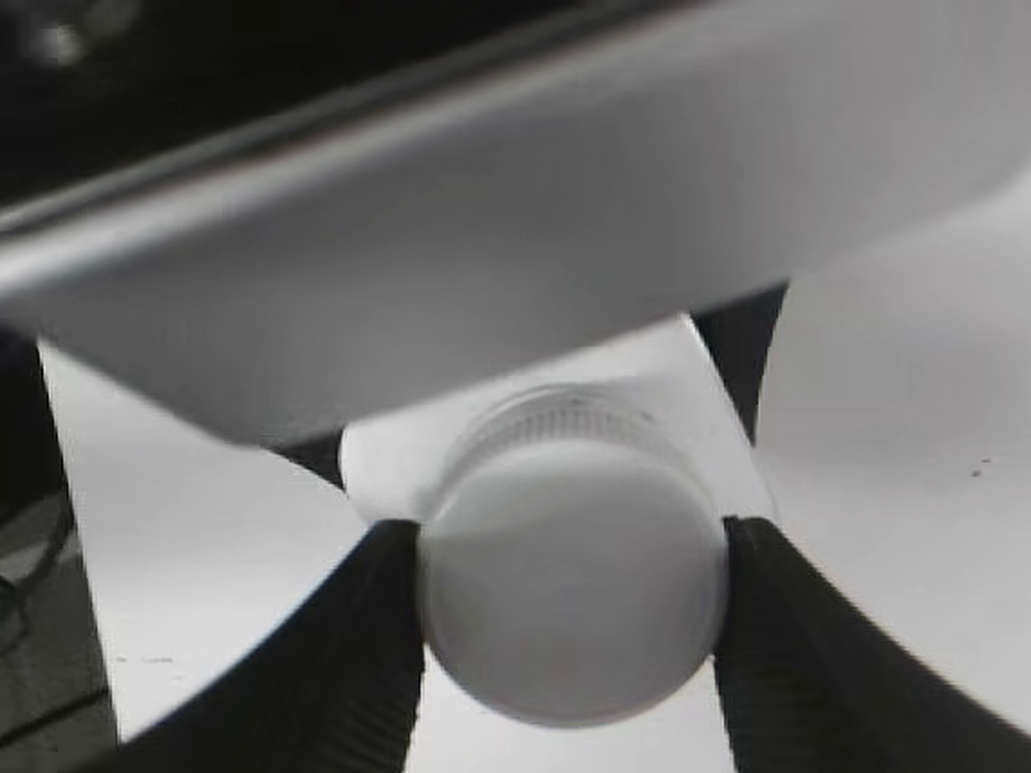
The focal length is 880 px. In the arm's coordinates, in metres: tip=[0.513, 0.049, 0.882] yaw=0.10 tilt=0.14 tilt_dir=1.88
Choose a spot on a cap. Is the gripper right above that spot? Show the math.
Cap: at (569, 587)
Spot straight below the gripper: (573, 586)
Error right in the image ≈ 0.000 m
Error up in the image ≈ 0.006 m
Image right, in the arm's axes = (cos(yaw), sin(yaw)) = (cos(0.10), sin(0.10)) = (0.995, 0.100)
Image up, in the arm's axes = (-sin(yaw), cos(yaw)) = (-0.100, 0.995)
Move = error right · image right + error up · image up = 0.000 · (0.995, 0.100) + 0.006 · (-0.100, 0.995) = (-0.001, 0.006) m
New position = tip + move = (0.513, 0.049) + (-0.001, 0.006) = (0.512, 0.055) m
Distance to move = √((-0.001)² + 0.006²) = 0.006 m
Lined up (within 0.02 m)? 0.006 < 0.02, so yes
